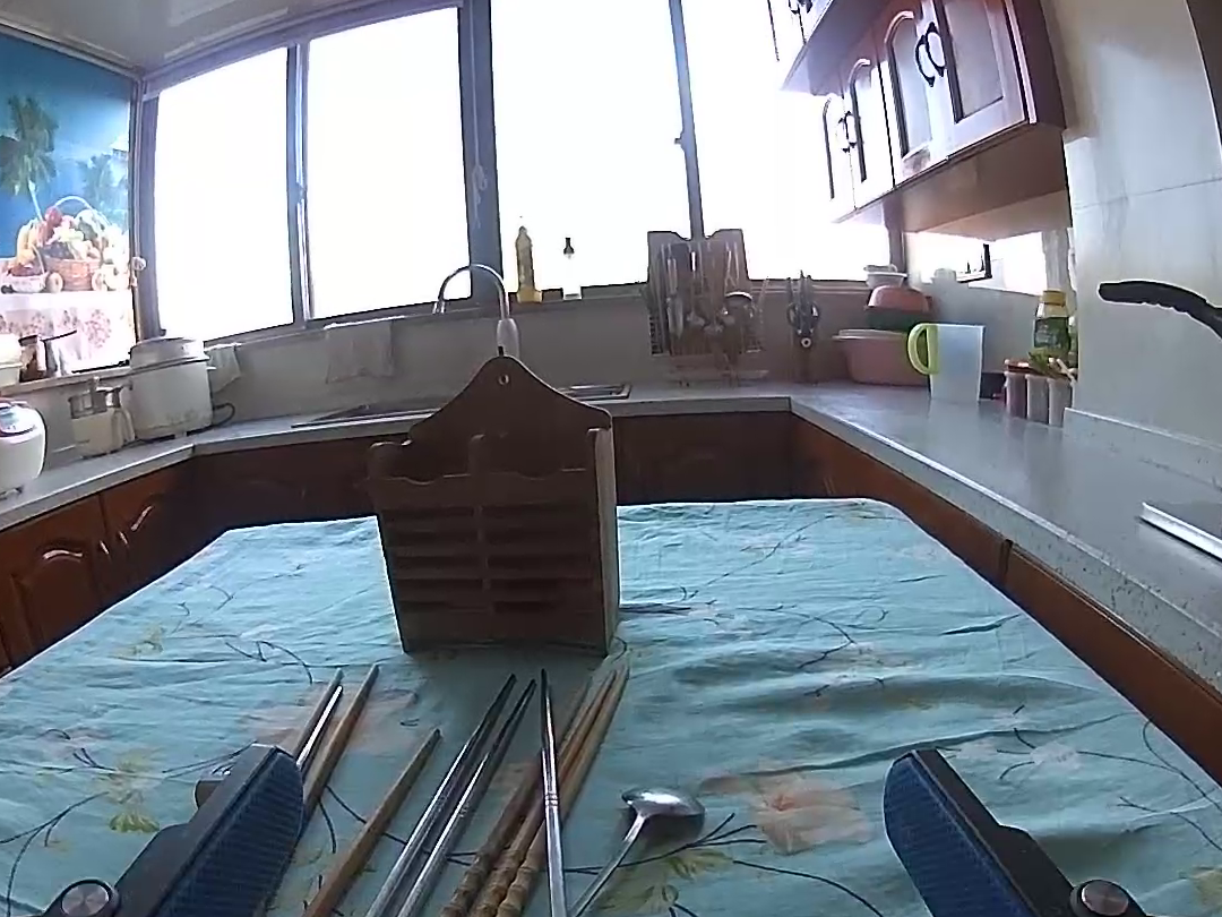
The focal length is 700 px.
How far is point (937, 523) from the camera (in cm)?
66.9
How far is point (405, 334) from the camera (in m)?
1.928
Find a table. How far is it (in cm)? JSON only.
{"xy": [803, 678], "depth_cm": 37.3}
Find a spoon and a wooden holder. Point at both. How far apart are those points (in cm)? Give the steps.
Spoon: pixel (663, 810), depth ≈ 27.2 cm
Wooden holder: pixel (498, 537), depth ≈ 42.0 cm
Difference across the image ≈ 14.3 cm
Depth difference = 42.0 - 27.2 = 14.8 cm
Straight-line distance = √(difference across the image² + depth difference²) = √(14.3² + 14.8²) = 20.6 cm
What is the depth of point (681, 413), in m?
1.413
